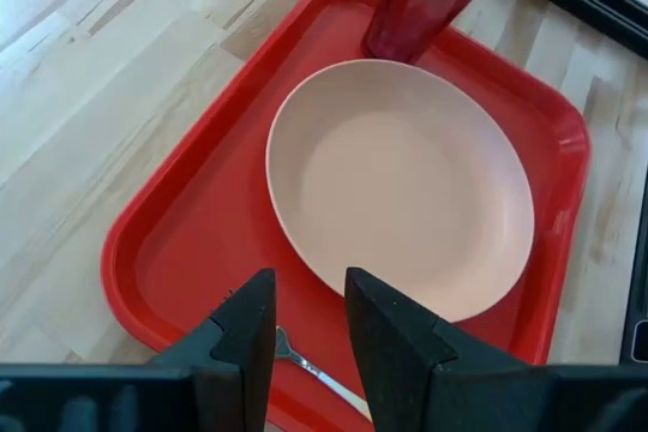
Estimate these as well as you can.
offset from gripper axis to the spoon at <355, 403>: Right: 4.7 cm, then down: 17.8 cm
tool tip to the spoon at <355, 403> along axis: 13.4 cm
